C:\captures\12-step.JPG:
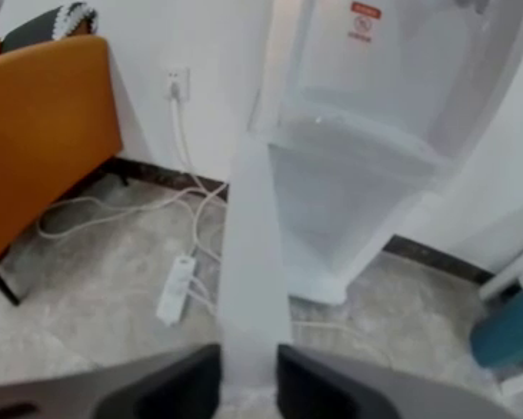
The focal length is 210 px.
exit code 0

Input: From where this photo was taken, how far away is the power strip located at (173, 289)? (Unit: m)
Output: 0.465
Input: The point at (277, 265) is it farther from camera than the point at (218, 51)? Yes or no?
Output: no
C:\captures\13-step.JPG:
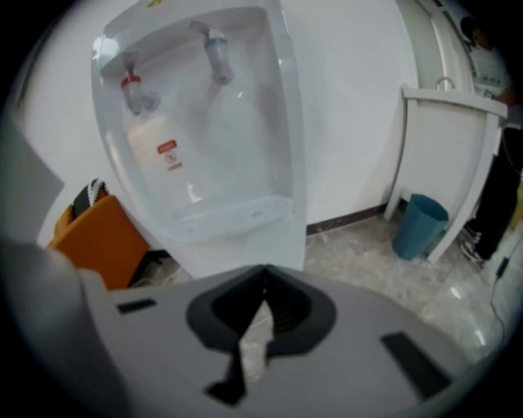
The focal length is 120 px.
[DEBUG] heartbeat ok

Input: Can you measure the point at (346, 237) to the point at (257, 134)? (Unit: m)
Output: 0.731
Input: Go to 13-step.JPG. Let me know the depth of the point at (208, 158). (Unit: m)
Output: 0.167
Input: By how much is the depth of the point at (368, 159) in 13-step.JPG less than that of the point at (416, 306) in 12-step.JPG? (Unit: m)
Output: 0.132
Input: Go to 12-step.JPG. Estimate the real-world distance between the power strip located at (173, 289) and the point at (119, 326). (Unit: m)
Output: 0.165
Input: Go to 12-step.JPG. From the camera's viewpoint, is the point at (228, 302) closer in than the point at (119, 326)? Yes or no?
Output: yes
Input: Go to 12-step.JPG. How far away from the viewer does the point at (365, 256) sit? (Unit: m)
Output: 0.456
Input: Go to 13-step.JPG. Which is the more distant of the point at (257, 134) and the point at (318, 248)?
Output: point at (318, 248)
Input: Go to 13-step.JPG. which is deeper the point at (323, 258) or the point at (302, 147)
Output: point at (323, 258)
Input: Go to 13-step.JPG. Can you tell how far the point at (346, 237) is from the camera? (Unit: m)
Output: 0.619
